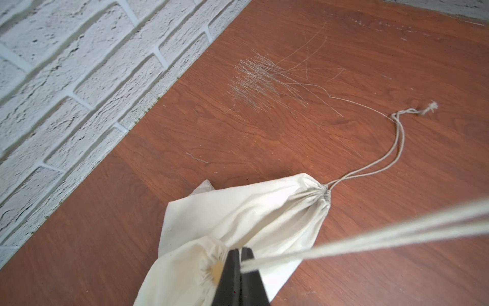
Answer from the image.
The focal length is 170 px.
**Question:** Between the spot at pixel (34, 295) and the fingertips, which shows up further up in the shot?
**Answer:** The fingertips.

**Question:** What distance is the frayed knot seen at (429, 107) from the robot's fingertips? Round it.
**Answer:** 37 centimetres.

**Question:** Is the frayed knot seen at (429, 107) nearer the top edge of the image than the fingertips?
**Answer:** Yes.

